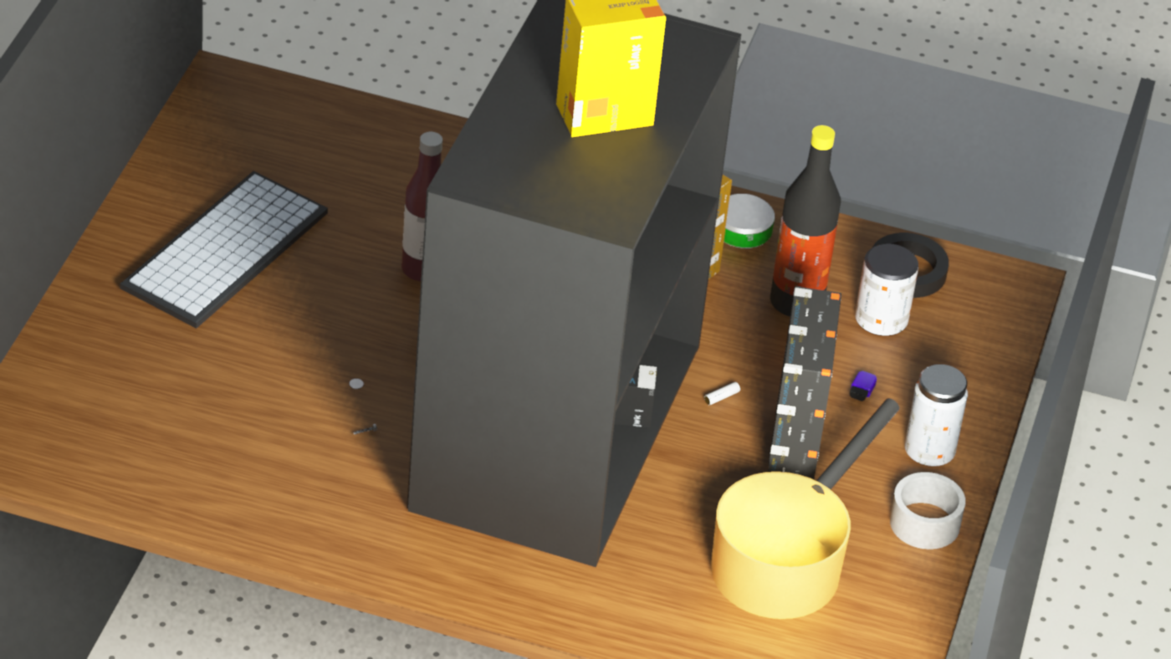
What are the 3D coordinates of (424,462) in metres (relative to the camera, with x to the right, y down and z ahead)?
(-0.204, 0.168, 4.647)

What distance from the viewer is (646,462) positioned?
4.815m

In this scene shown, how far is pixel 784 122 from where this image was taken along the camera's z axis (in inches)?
246.61

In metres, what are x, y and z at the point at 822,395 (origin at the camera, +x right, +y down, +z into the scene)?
(0.303, 0.084, 4.679)

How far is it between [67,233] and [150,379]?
0.891 feet

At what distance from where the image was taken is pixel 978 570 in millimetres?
5914

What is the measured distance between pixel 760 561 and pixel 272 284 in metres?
0.862

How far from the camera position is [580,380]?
14.654ft

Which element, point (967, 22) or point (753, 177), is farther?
point (967, 22)

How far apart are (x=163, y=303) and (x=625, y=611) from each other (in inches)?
31.73

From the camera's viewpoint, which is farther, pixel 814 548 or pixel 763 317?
pixel 763 317

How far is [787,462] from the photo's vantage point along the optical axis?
4.767 m

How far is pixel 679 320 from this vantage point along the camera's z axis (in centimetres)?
495.5

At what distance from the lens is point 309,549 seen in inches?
183.21

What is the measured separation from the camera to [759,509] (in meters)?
4.722

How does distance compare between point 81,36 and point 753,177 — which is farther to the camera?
point 753,177

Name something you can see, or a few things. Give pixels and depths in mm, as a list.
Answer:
- bottle (807, 226): 4934 mm

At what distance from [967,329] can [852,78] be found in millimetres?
1383
